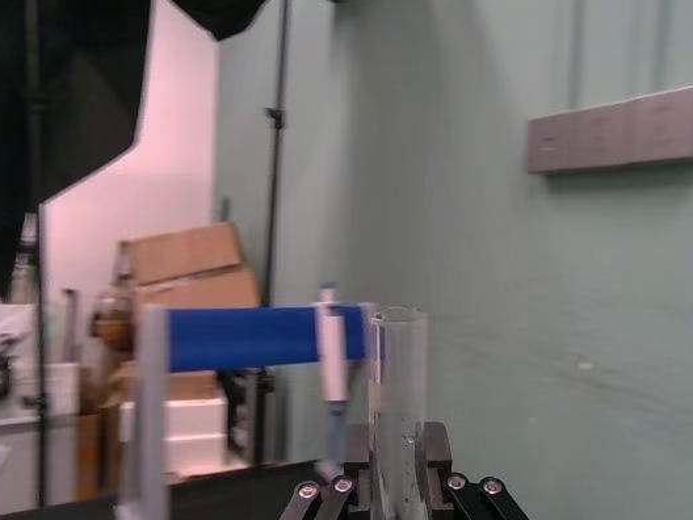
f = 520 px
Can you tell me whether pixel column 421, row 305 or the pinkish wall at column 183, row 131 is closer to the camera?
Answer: Pixel column 421, row 305, it seems.
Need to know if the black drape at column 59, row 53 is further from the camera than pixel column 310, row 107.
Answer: No.
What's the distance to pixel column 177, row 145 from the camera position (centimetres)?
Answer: Depth: 260.6 centimetres.
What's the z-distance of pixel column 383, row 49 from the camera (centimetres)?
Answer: 126.9 centimetres or so.
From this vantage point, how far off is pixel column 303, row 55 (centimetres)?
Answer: Depth: 168.3 centimetres.
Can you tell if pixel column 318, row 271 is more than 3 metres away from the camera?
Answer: No.
